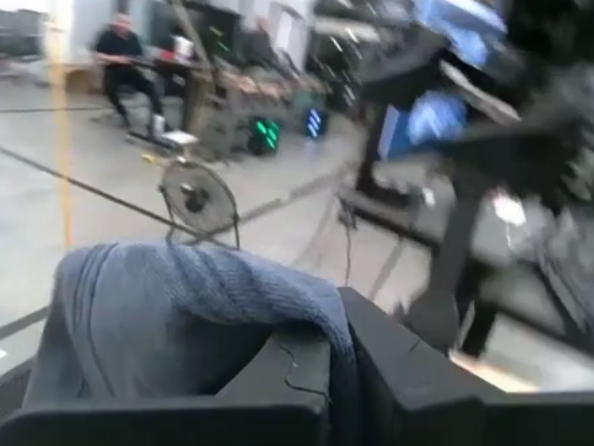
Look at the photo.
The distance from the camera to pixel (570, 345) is 0.895 meters.
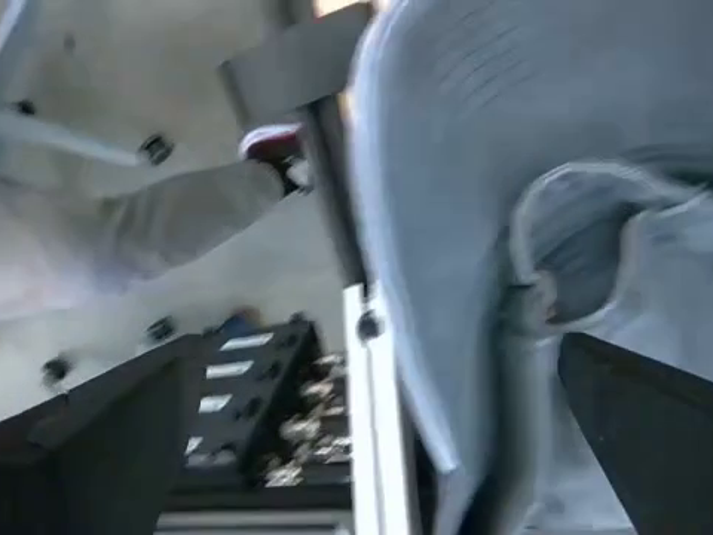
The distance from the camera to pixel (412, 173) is 0.125 meters.
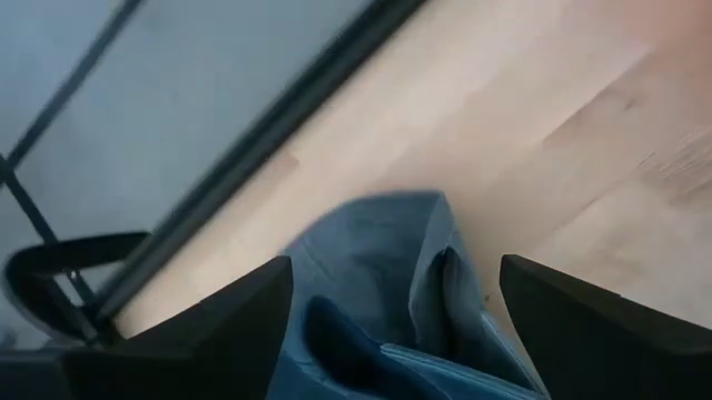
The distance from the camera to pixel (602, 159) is 0.199 meters.
